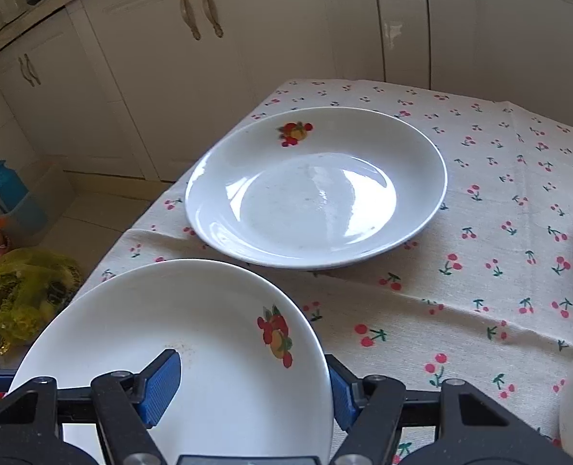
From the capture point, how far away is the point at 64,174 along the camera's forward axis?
1358 millimetres

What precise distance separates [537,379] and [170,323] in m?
0.196

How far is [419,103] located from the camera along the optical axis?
1.150 feet

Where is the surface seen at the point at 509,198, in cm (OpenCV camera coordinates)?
(16.9, -3.1, 23.3)

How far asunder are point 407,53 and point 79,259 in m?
1.177

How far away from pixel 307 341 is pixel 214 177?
0.173 m

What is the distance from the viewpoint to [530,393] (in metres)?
0.135

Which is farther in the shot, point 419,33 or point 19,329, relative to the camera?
point 19,329

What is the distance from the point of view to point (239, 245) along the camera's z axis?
218 mm

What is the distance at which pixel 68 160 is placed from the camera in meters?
1.325

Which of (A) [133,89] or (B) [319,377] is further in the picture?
(A) [133,89]

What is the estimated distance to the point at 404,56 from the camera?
22.27 inches

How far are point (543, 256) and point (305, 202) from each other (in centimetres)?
17.4

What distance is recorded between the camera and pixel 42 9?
712 millimetres

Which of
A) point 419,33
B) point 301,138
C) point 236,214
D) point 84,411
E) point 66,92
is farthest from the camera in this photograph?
point 66,92

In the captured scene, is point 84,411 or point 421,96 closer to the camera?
point 84,411

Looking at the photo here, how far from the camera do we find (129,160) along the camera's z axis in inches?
45.39

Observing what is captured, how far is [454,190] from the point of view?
0.249 m

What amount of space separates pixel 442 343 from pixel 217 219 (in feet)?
0.523

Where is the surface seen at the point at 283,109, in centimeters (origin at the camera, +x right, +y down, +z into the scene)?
(-0.1, -13.7, 38.2)

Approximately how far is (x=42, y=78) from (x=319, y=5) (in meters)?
1.030

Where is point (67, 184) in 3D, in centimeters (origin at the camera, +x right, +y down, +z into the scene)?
(-95.6, -24.2, 136.8)

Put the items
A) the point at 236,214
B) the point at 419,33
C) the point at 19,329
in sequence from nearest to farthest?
the point at 236,214 → the point at 419,33 → the point at 19,329
